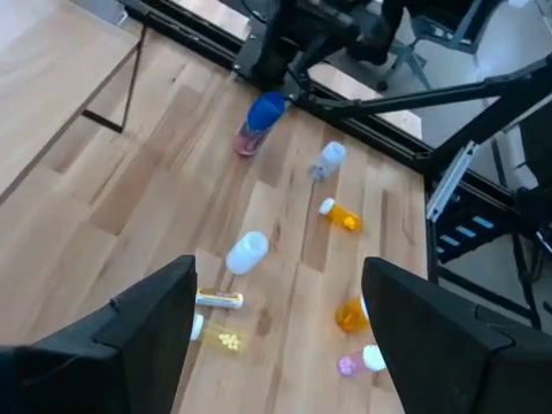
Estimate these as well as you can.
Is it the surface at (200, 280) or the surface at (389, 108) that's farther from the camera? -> The surface at (389, 108) is the more distant one.
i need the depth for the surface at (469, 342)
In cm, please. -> Estimated at 6.4 cm.
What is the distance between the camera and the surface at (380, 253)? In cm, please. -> Roughly 59.0 cm from the viewpoint.
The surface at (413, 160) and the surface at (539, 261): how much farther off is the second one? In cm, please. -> Estimated 158.3 cm.
